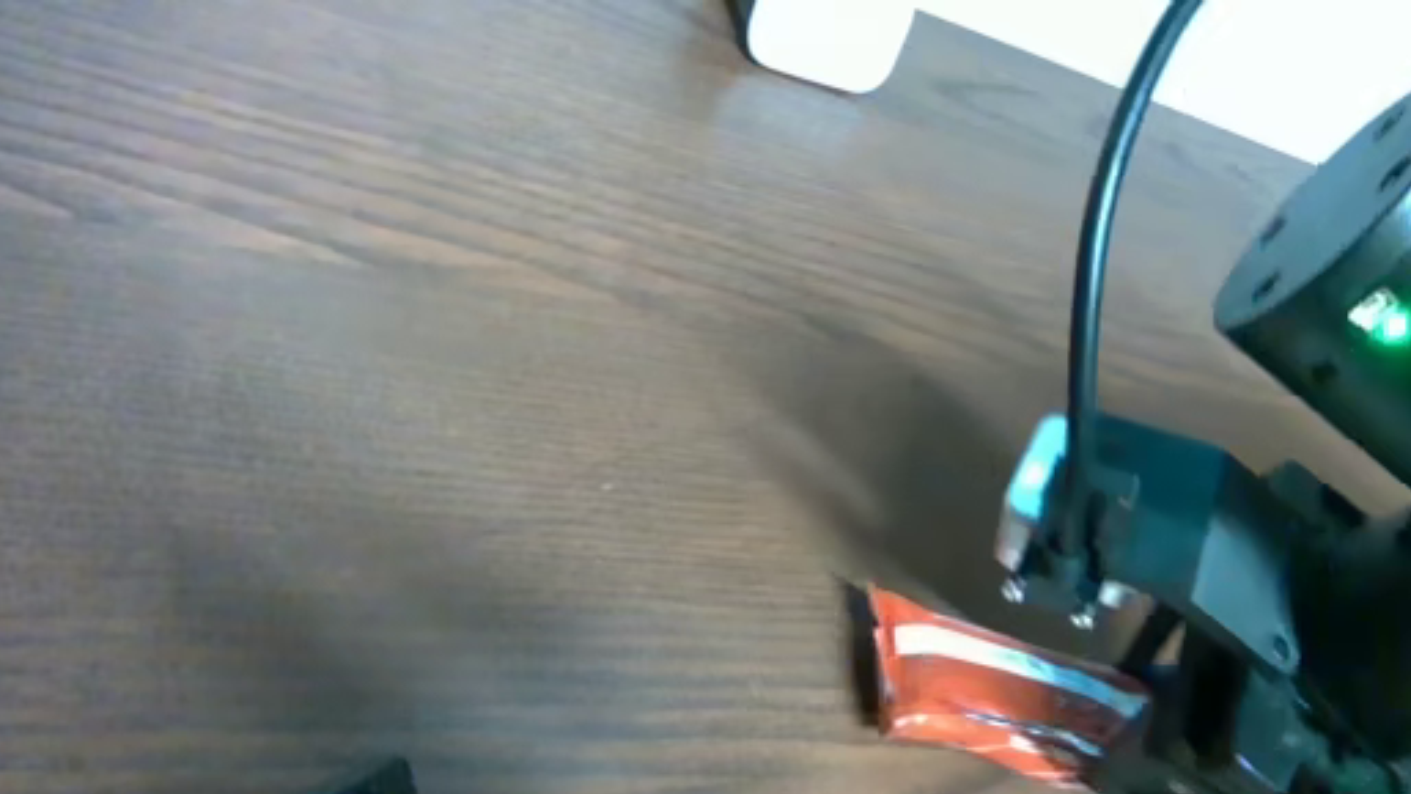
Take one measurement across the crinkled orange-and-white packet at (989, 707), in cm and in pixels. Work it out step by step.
Real span ≈ 3.9 cm
Edge pixels: (975, 750), (1012, 641)
Span in the image = √((1012 - 975)² + (750 - 641)²) = 115 px
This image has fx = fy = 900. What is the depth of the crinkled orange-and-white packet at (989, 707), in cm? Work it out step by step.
Distance from the camera = focal length × real span / span in the image = 900 × 3.9 / 115 = 30.5 cm
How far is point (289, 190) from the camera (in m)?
0.290
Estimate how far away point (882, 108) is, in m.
0.515
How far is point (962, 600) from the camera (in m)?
0.329
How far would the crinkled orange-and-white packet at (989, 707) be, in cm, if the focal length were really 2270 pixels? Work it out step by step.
Distance from the camera = focal length × real span / span in the image = 2270 × 3.9 / 115 = 77.0 cm
